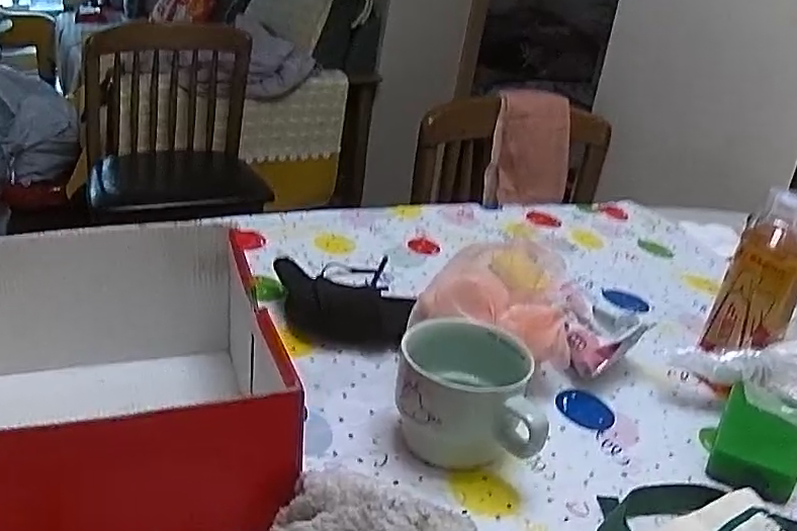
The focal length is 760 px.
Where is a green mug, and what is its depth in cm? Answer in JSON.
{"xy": [464, 391], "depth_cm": 45.0}
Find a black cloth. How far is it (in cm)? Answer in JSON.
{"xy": [332, 299], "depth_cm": 58.4}
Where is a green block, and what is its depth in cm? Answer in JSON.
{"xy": [757, 443], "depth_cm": 53.6}
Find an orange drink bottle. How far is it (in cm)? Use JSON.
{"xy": [762, 270], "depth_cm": 58.9}
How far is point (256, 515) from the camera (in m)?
0.39
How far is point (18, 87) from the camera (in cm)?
199.5
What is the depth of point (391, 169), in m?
2.40
